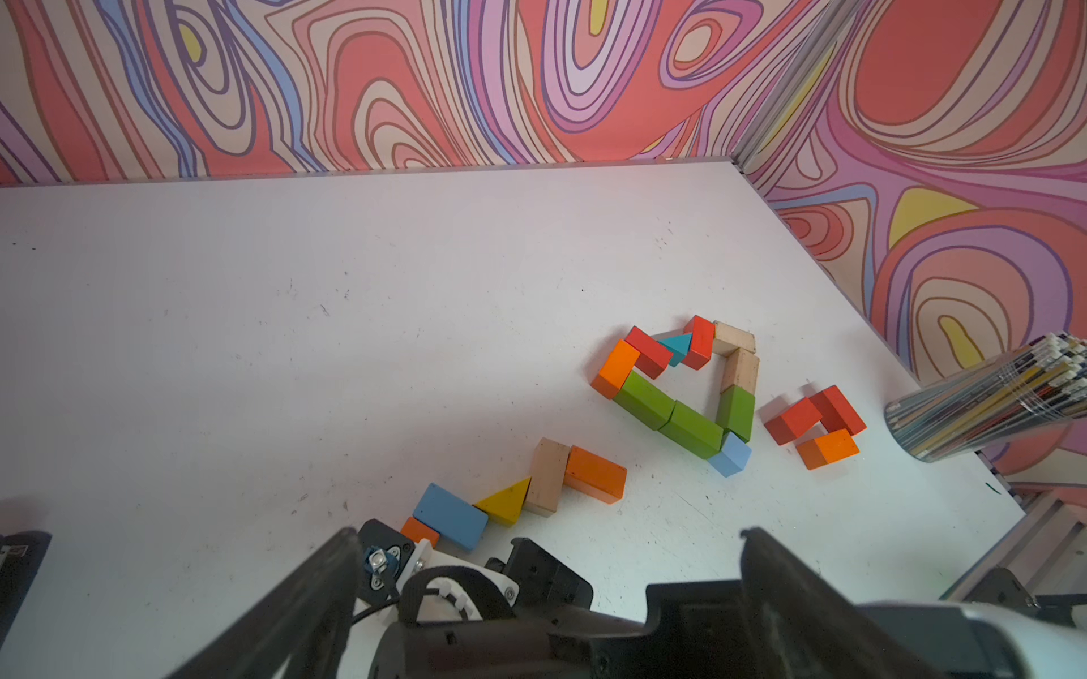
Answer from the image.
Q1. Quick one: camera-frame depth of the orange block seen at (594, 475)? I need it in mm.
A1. Approximately 368 mm.

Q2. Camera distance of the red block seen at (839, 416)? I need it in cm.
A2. Approximately 48.8 cm.

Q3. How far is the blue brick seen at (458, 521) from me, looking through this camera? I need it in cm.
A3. Approximately 32.0 cm.

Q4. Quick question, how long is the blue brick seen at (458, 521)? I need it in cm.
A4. Approximately 5.8 cm.

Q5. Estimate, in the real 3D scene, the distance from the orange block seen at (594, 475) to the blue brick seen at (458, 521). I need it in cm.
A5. Approximately 13.1 cm.

